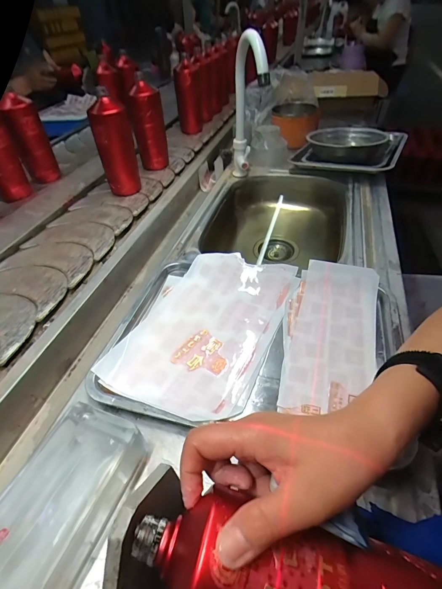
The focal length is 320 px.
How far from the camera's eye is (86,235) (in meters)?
0.642

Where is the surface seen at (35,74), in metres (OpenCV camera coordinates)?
(-0.800, -0.949, 1.378)

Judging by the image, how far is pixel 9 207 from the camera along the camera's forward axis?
759 mm

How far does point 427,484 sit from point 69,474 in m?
0.340

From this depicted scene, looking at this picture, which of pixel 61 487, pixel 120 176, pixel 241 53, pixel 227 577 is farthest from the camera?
pixel 120 176

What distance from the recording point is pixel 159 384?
0.405 metres

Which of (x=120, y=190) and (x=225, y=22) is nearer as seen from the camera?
(x=120, y=190)

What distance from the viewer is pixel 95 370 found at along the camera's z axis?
417 millimetres

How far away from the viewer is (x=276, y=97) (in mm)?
937

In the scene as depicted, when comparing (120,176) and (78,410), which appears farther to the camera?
(120,176)

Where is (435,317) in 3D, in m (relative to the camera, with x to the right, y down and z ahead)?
(0.210, 0.023, 0.313)

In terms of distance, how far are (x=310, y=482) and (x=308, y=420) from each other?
0.144 feet

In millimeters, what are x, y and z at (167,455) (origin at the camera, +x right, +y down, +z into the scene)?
(-58, 175, 348)

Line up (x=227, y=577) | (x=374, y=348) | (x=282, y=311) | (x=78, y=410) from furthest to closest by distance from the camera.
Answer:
(x=282, y=311) > (x=374, y=348) > (x=78, y=410) > (x=227, y=577)

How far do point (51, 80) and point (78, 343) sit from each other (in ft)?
4.367

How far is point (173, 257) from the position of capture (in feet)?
1.982

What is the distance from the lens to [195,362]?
43.0cm

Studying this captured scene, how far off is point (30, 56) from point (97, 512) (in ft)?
6.009

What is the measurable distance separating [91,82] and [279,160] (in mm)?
1049

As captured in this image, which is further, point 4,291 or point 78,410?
point 4,291

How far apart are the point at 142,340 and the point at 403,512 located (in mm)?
353

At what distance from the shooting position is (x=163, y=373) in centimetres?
42.0

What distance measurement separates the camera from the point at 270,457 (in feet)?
0.649
